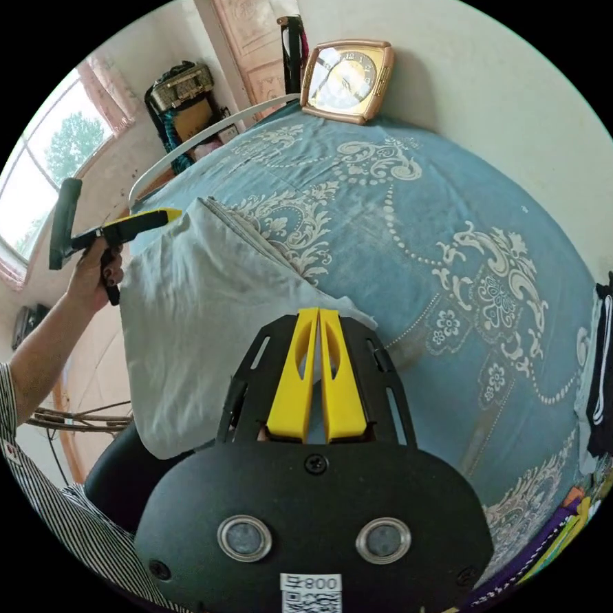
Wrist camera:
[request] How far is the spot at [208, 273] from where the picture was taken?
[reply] Somewhere near 31.2 cm.
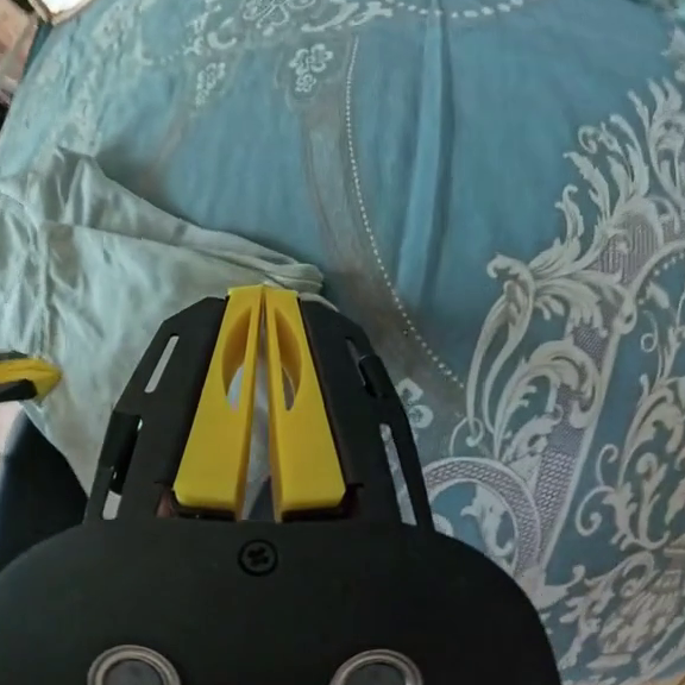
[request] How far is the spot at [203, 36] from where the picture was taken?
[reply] Somewhere near 26.0 cm.
